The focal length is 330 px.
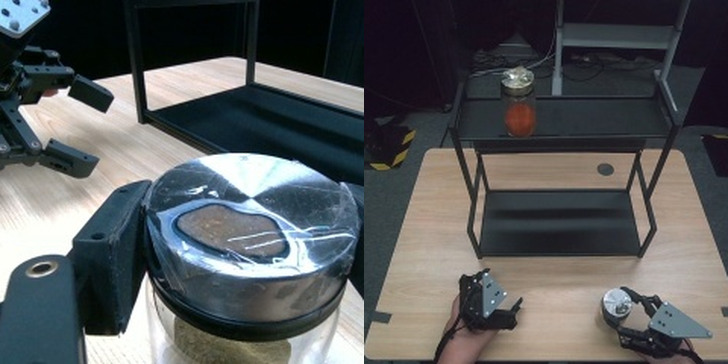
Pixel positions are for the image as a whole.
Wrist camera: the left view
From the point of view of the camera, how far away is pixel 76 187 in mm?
292

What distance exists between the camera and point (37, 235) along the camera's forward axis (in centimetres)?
24.1

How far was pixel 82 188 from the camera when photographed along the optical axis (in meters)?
0.288

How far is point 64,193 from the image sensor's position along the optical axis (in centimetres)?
28.4
